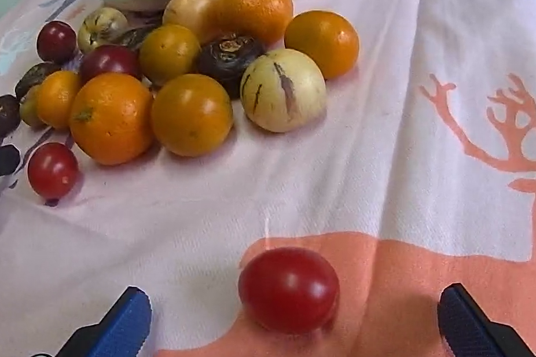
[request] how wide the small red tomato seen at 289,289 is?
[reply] About 3.0 cm
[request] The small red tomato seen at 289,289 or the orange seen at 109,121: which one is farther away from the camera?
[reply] The orange
